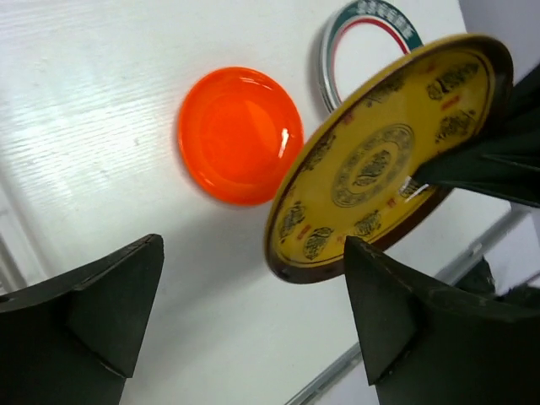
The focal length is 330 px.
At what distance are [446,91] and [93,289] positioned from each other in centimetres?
17.2

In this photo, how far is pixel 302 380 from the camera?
418mm

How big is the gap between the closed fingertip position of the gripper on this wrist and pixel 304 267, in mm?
61

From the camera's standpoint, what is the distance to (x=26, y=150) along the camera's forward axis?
0.281 meters

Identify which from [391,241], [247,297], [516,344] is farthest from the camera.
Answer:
[247,297]

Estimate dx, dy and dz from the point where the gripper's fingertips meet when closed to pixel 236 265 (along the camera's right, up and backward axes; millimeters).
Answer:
(-25, -50, -225)

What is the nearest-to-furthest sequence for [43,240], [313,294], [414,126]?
[414,126]
[43,240]
[313,294]

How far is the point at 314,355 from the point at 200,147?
0.977ft

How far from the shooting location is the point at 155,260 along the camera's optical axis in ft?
0.463

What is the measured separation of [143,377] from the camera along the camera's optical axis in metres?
0.327

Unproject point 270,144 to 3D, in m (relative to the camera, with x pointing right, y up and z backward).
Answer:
(0.008, 0.071, -0.388)

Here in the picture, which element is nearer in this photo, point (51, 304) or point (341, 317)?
point (51, 304)

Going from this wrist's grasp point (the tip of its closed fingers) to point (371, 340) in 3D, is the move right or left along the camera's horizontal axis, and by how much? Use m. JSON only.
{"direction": "right", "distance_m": 0.041}

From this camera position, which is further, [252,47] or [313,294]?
[313,294]

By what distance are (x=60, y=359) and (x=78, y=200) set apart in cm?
25.7

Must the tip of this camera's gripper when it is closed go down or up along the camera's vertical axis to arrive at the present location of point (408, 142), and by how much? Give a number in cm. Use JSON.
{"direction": "up", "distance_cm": 5.1}

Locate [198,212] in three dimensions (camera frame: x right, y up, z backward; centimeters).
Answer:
(-6.9, -0.7, -35.3)

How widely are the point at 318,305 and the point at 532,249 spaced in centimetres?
55.7

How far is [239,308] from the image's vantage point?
376 mm

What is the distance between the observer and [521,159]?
183 mm

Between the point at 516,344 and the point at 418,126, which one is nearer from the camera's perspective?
the point at 516,344

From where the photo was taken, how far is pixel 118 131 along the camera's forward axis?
0.315 m

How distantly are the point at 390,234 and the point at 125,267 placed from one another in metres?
0.180

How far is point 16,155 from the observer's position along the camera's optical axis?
27.8 cm

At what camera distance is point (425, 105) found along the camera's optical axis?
6.33 inches

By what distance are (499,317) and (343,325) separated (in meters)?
0.426

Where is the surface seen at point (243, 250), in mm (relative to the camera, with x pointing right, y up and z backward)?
(-23, -50, -378)
